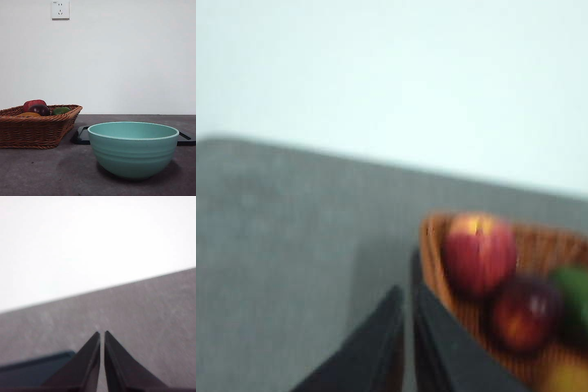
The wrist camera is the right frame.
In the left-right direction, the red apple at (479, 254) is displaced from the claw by 0.061 meters right.
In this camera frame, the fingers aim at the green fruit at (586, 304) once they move down.
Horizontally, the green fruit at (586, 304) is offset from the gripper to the right.
